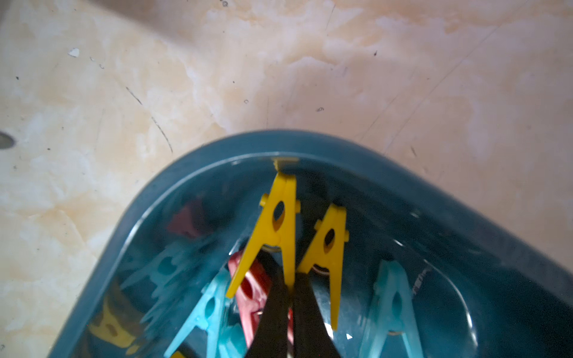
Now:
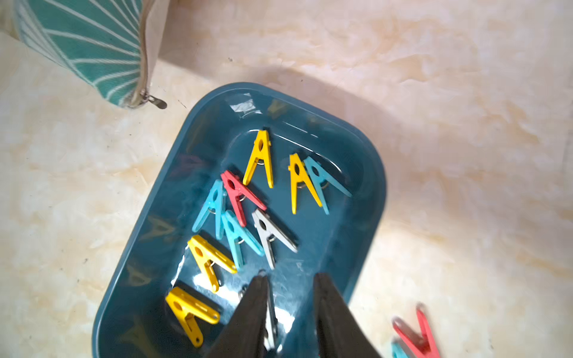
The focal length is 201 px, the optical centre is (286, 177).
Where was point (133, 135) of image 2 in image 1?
[53, 150]
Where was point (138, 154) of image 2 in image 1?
[65, 186]
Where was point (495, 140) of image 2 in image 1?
out of view
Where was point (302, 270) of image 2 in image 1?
out of view
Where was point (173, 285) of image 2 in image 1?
out of view
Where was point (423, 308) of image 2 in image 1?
out of view
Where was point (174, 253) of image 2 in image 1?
out of view
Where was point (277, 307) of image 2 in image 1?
out of view
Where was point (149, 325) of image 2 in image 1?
out of view
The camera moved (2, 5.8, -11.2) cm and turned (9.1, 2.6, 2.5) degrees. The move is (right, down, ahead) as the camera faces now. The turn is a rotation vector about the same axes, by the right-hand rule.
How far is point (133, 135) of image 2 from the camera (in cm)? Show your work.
Match in image 1: (53, 150)
Lens distortion: small
Without the rotation = (53, 150) rotated by (-9.1, -2.6, -2.5) degrees = (31, 192)
Parallax in x = 31 - 133 = -102 px
Pixels from centre = 31 - 286 = -255 px
Depth = (focal length × move right - pixels from centre × move ahead) / parallax = (201 × 2 - (-255) × (-11.2)) / (-102) = (402 - 2856) / (-102) = -2454 / (-102) = 24.1 cm
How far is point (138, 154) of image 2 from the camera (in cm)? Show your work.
Match in image 1: (65, 186)
Lens distortion: small
Without the rotation = (65, 186) rotated by (-9.1, -2.6, -2.5) degrees = (39, 231)
Parallax in x = 39 - 138 = -99 px
Pixels from centre = 39 - 286 = -247 px
Depth = (focal length × move right - pixels from centre × move ahead) / parallax = (201 × 2 - (-247) × (-11.2)) / (-99) = (402 - 2766.4) / (-99) = -2364.4 / (-99) = 23.9 cm
